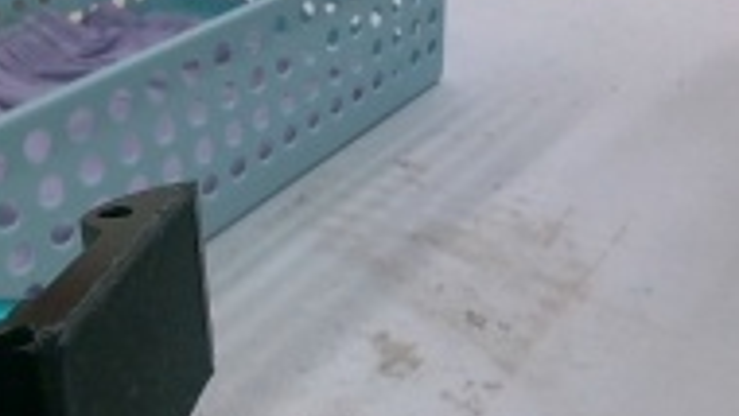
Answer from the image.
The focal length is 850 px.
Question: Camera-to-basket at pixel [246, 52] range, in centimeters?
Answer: 30.4 cm

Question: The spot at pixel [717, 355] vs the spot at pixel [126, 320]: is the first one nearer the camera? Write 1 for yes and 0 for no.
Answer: 0

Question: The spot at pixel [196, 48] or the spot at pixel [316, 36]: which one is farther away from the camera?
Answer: The spot at pixel [316, 36]

